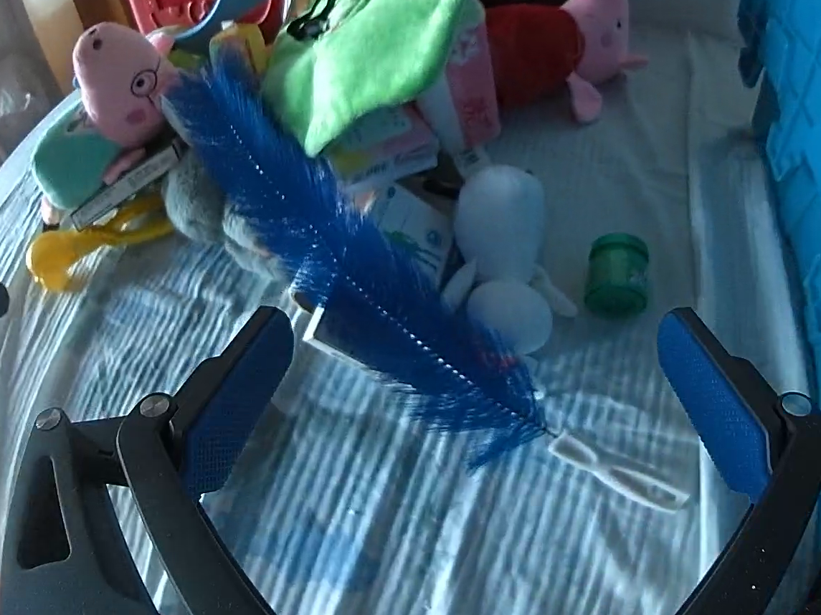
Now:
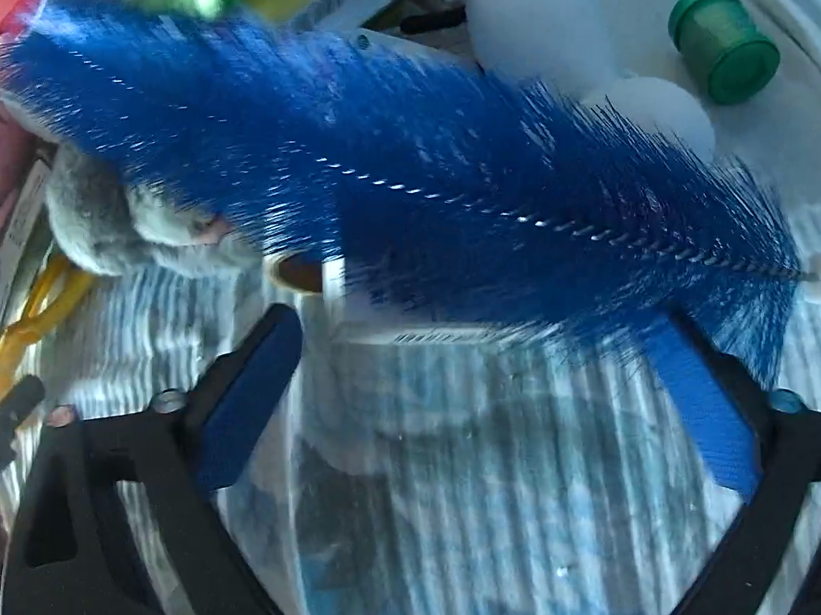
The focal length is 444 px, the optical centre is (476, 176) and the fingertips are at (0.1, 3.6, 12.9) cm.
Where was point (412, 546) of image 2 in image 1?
[289, 460]
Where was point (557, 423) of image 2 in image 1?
[391, 437]
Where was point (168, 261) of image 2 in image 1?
[232, 251]
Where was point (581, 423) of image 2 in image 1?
[402, 444]
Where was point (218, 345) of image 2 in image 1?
[241, 314]
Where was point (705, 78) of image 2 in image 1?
[587, 294]
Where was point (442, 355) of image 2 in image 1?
[356, 375]
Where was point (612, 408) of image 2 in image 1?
[423, 445]
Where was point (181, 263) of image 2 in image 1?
[239, 256]
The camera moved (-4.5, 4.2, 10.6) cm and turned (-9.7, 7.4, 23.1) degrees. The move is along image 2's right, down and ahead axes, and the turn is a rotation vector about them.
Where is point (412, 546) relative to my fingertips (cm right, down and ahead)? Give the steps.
Same point in image 1: (289, 460)
Lens distortion: too large to triangulate
Depth ≈ 10.1 cm
Right of the camera ≈ -2.0 cm
Down from the camera ≈ 11.5 cm
Offset = (right, down, depth) - fingertips = (-2.0, 11.5, 10.1) - (0.1, 3.6, 12.9) = (-2.1, 7.9, -2.8) cm
Between the fingers? no
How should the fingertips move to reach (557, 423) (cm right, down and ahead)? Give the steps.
Same point in image 1: (391, 437)
Lens distortion: significant, but it mostly cancels in the depth
Without the rotation = (391, 437) rotated by (9.7, -7.4, -23.1) degrees = (430, 371)
Shift in x = 430 - 557 = -127 px
Pixels from centre = 430 - 476 = -46 px
Depth = (focal length · move right - pixels from centre · move ahead) / shift = (444 · (-4.5) - (-46) · 10.6) / (-127) = (-1998 - (-487.6)) / (-127) = -1510.4 / (-127) = 11.9 cm
Right of the camera ≈ 2.5 cm
Down from the camera ≈ 7.5 cm
Offset = (right, down, depth) - fingertips = (2.5, 7.5, 11.9) - (0.1, 3.6, 12.9) = (2.4, 3.9, -1.0) cm
Between the fingers? no
